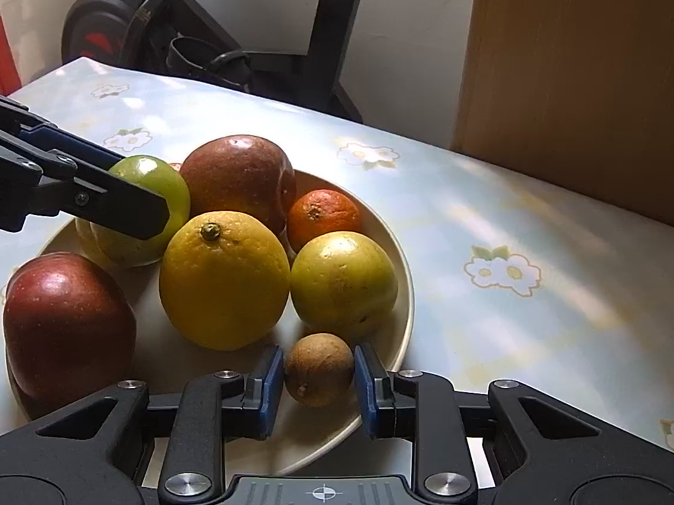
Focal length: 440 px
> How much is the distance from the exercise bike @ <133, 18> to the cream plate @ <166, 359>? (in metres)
0.846 m.
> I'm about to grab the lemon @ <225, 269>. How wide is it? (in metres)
0.051 m.
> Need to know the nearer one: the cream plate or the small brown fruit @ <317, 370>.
The small brown fruit.
